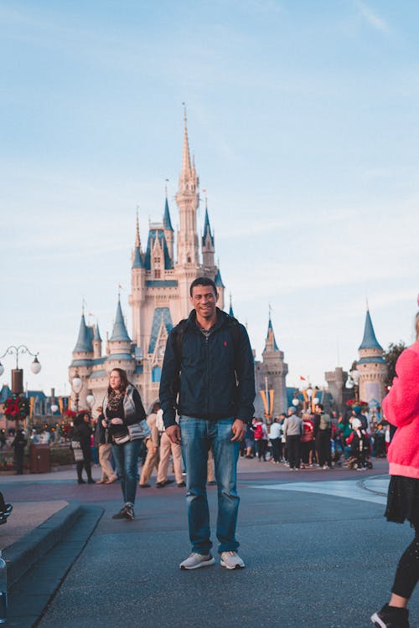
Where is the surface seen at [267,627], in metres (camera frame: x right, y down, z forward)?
(0.25, 1.32, 3.84)

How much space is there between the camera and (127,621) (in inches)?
162

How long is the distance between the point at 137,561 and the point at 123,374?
11.1 ft

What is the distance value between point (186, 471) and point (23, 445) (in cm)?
1869

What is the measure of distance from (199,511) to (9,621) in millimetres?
1799

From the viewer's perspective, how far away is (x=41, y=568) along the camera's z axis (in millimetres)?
5809

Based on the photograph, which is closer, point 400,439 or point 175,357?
point 400,439

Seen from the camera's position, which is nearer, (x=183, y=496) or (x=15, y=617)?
(x=15, y=617)

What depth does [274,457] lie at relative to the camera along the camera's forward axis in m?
26.5

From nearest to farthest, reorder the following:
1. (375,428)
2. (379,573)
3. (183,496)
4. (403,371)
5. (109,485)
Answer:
(403,371) → (379,573) → (183,496) → (109,485) → (375,428)

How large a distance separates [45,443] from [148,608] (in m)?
25.1

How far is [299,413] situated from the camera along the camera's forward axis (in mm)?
31578

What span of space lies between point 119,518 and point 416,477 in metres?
5.98

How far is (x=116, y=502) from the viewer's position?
12031mm

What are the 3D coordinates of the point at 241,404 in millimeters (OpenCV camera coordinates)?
(206, 575, 5832)

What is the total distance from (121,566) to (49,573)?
1.51 feet

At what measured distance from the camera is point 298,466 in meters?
21.0

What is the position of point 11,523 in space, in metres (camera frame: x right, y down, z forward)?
(-1.64, 1.74, 7.57)

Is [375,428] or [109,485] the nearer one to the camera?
[109,485]

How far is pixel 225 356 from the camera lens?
19.2 feet

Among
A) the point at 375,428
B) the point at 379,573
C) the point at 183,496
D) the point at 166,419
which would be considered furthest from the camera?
the point at 375,428

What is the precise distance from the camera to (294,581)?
4883 millimetres

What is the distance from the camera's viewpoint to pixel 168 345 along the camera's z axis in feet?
19.2
